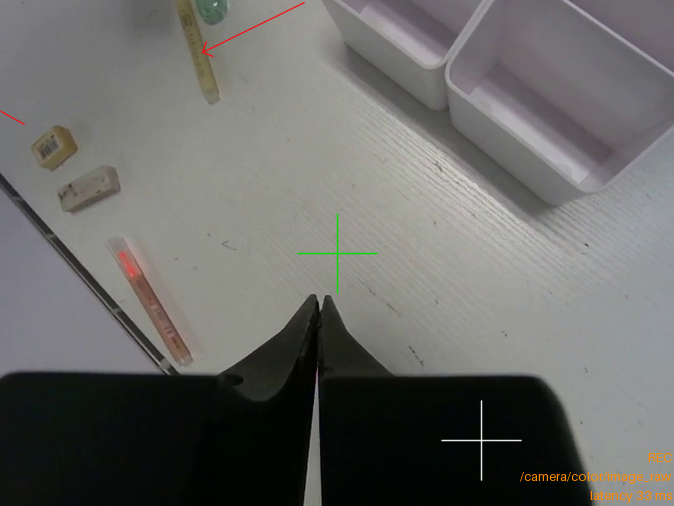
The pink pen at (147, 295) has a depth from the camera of 329 millimeters.
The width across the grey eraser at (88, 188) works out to 23 millimeters.
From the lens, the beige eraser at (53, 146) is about 346 millimeters away.
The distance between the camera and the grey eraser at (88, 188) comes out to 338 millimeters.
